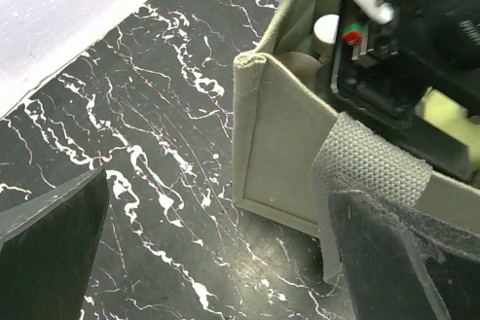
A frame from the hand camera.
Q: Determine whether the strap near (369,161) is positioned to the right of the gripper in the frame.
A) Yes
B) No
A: A
